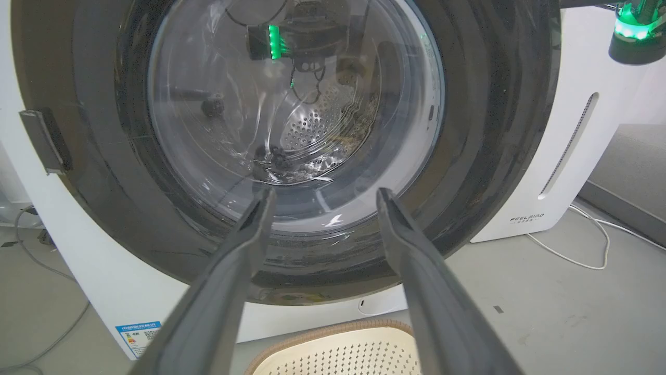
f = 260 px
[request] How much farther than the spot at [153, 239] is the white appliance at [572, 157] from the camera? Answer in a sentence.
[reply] The depth offset of the white appliance at [572, 157] relative to the spot at [153, 239] is 39 cm.
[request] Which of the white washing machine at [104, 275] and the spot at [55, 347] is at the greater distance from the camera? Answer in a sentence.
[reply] From the camera's viewpoint, the farther of the white washing machine at [104, 275] and the spot at [55, 347] is the spot at [55, 347].
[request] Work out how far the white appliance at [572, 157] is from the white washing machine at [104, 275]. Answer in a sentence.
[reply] From the white appliance at [572, 157] to the white washing machine at [104, 275] it is 109 cm.
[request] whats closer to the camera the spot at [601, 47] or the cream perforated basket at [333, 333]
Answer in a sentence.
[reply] Of the two, the spot at [601, 47] and the cream perforated basket at [333, 333], the one nearest the camera is the cream perforated basket at [333, 333].
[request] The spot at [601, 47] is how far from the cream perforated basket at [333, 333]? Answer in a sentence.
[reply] The real-world distance between the cream perforated basket at [333, 333] and the spot at [601, 47] is approximately 82 cm.
